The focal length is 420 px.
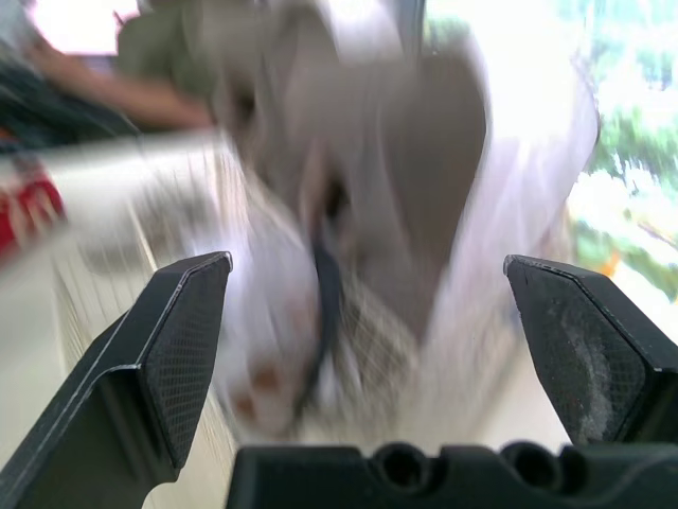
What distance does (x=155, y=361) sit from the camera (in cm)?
6.4

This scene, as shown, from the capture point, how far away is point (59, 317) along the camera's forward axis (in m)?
0.370

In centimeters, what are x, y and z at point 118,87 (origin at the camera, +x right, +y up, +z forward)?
(-45.2, 34.1, 85.2)

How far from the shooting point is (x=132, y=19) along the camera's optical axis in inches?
33.90

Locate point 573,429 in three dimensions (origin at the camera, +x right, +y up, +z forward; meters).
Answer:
(0.044, -0.033, 0.076)

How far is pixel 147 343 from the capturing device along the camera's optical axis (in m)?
0.063

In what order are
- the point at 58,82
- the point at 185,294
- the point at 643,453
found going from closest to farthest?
the point at 643,453 < the point at 185,294 < the point at 58,82

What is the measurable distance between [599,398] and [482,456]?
30mm

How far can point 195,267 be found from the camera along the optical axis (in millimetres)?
83

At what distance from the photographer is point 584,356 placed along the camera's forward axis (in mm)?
73

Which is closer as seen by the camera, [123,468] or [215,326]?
[123,468]

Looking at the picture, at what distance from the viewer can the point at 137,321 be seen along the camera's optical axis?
67mm

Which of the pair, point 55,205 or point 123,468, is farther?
point 55,205

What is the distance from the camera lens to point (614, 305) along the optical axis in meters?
0.072

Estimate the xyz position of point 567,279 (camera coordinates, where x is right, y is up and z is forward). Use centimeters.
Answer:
(4.6, -0.5, 8.1)

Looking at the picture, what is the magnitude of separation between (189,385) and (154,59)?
0.973 metres

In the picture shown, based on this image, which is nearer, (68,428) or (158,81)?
(68,428)

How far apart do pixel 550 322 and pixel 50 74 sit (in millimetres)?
1030

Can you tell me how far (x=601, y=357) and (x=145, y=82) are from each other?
994 mm

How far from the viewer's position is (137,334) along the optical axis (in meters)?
0.065

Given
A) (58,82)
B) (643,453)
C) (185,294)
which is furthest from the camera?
(58,82)

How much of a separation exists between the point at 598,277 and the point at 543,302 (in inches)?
0.46
